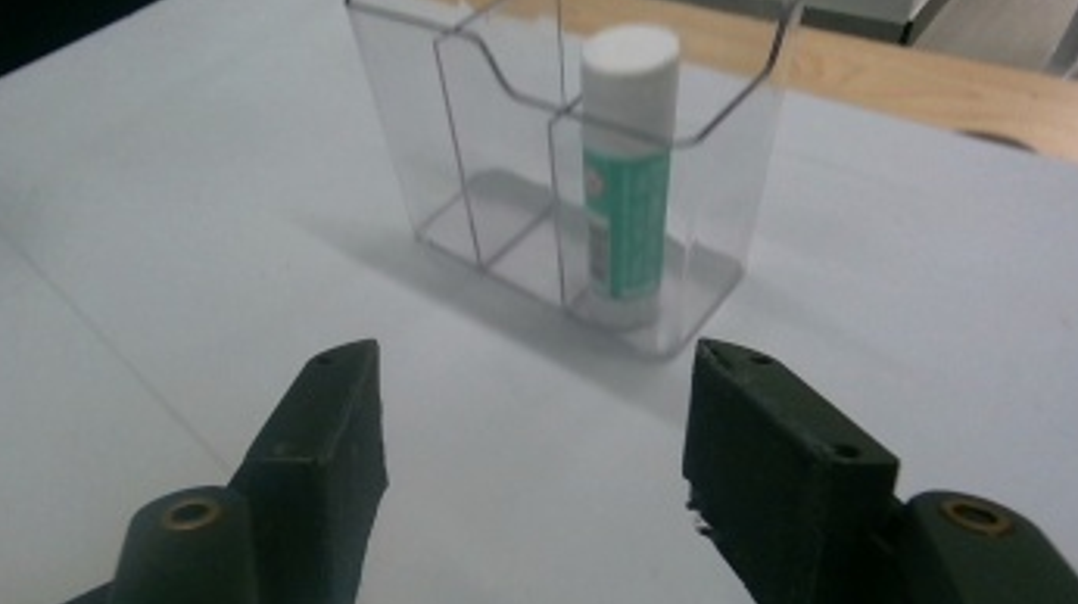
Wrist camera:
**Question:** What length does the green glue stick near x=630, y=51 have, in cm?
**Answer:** around 9 centimeters

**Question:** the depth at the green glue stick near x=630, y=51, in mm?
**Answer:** around 175 millimeters

